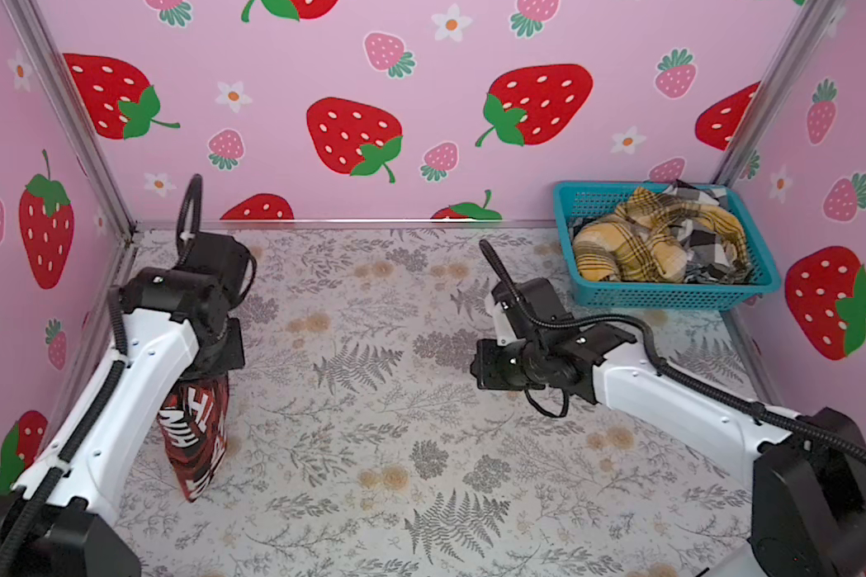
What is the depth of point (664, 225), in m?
1.092
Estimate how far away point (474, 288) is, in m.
1.133
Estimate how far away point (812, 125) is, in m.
0.949
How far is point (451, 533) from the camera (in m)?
0.855
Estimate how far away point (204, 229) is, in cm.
122.9
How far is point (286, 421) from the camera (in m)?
0.966
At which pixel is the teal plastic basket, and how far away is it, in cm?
(626, 240), 106.1 cm
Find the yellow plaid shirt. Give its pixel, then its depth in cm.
(649, 239), 107.6 cm
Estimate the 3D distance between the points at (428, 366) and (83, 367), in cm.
61.6
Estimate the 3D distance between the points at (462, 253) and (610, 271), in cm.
28.8
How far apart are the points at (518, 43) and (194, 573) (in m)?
0.928
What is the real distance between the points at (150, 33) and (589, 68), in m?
0.715
